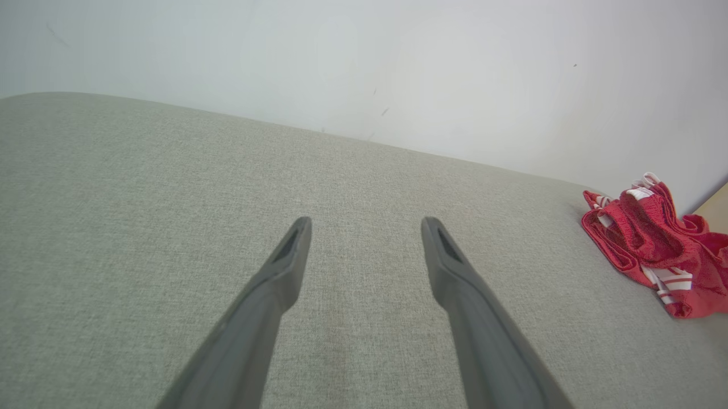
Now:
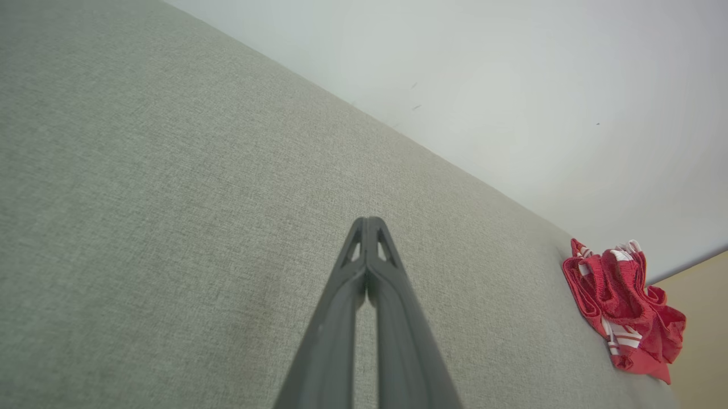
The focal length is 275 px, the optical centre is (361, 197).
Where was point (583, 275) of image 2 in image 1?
[607, 226]
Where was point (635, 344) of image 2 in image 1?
[687, 285]
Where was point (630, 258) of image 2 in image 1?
[650, 193]
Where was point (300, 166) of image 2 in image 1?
[255, 211]
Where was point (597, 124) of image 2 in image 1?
[573, 66]
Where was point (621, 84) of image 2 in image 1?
[582, 19]
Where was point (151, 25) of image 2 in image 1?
[91, 121]
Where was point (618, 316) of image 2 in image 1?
[659, 260]
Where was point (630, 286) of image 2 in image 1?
[661, 223]
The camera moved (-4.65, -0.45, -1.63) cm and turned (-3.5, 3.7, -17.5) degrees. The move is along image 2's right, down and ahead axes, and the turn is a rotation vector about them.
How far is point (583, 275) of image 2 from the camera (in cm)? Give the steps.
In image 1: (607, 226)
Lens distortion: too large to triangulate
Depth by eye ~ 38.9 cm
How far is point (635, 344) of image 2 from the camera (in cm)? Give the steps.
In image 1: (687, 285)
Lens distortion: too large to triangulate
Depth by eye ~ 31.7 cm
